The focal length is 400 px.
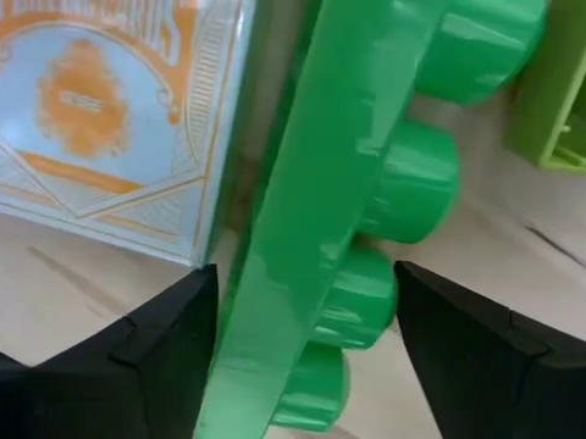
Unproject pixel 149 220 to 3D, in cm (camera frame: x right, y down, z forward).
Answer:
(-3.5, 0.0, 9.5)

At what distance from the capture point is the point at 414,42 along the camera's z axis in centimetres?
6.7

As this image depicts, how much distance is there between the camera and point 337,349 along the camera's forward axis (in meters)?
0.110

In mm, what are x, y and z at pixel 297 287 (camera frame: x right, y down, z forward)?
(1, 15, 87)

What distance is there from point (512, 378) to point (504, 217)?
0.053 m

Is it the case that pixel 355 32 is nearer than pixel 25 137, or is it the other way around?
pixel 355 32

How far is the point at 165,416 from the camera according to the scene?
0.067 m

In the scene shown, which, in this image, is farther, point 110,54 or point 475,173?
point 475,173

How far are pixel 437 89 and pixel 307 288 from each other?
0.157 feet

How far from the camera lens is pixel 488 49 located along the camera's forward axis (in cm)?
7.0

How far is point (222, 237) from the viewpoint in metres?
0.114

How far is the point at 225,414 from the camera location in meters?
0.104

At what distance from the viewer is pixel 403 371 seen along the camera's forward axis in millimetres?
128

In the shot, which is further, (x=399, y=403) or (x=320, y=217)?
(x=399, y=403)

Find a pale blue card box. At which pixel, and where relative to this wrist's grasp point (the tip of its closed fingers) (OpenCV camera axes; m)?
(97,110), offset (-0.048, -0.042, -0.025)

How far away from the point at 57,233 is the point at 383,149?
0.101 m

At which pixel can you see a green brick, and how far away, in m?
[314,209], 0.079 m

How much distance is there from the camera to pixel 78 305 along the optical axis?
5.11 inches

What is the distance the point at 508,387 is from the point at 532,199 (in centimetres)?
5.6
